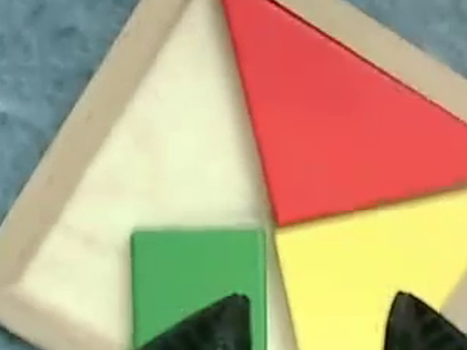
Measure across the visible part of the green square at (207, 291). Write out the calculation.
True size: about 3.6 cm
Edges: (131, 291), (266, 291)
Size in pixels = 266 - 131 = 135 px
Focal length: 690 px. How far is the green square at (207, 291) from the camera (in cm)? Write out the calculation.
Distance = focal length * true size / size in pixels = 690 * 3.6 / 135 = 18.4 cm
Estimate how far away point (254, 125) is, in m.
0.184
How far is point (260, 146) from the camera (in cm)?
18.5
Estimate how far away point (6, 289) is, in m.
0.186
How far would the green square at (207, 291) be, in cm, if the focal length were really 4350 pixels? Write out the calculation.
Distance = focal length * true size / size in pixels = 4350 * 3.6 / 135 = 116.0 cm
